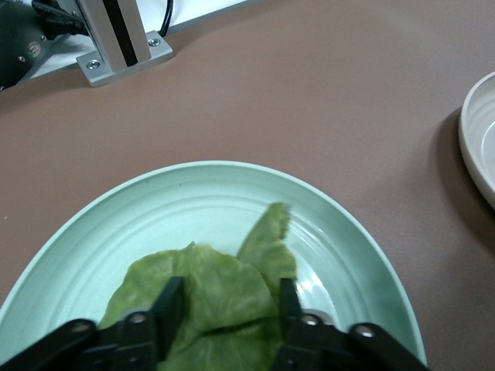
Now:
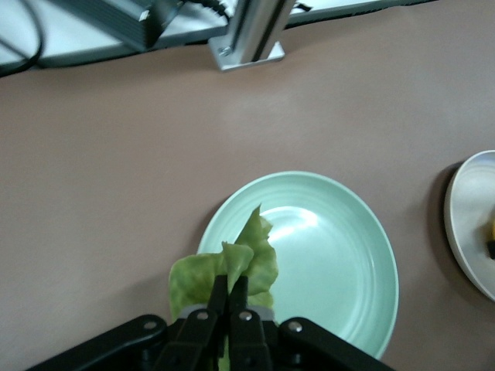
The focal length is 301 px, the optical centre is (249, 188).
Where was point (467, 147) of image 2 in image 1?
[472, 82]
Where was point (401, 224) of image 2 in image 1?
[398, 208]
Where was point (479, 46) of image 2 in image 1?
out of view
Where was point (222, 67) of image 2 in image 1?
[90, 81]
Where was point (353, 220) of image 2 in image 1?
[299, 216]
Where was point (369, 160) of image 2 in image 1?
[318, 133]
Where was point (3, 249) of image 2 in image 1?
out of view
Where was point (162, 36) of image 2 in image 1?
[33, 75]
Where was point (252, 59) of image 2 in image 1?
[127, 64]
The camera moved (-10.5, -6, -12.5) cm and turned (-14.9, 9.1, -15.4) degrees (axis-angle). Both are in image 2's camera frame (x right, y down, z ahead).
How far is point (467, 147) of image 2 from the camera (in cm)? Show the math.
Same point in image 1: (472, 82)
Lens distortion: small
Corrected for the turn = (472, 82) rotated by (14.9, -9.1, 15.4) degrees = (452, 62)
Disparity in y = 62 - 147 = -85 px
Pixels from centre = 62 - 188 = -126 px
Depth = (focal length × move down - pixels from centre × move ahead) / disparity = (301 × (-6) - (-126) × (-12.5)) / (-85) = (-1806 - 1575) / (-85) = -3381 / (-85) = 39.8 cm
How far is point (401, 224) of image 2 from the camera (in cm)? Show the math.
Same point in image 1: (398, 208)
Lens distortion: small
Corrected for the turn = (398, 208) rotated by (14.9, -9.1, 15.4) degrees = (343, 162)
Disparity in y = 162 - 224 = -62 px
Pixels from centre = 162 - 188 = -26 px
Depth = (focal length × move down - pixels from centre × move ahead) / disparity = (301 × (-6) - (-26) × (-12.5)) / (-62) = (-1806 - 325) / (-62) = -2131 / (-62) = 34.4 cm
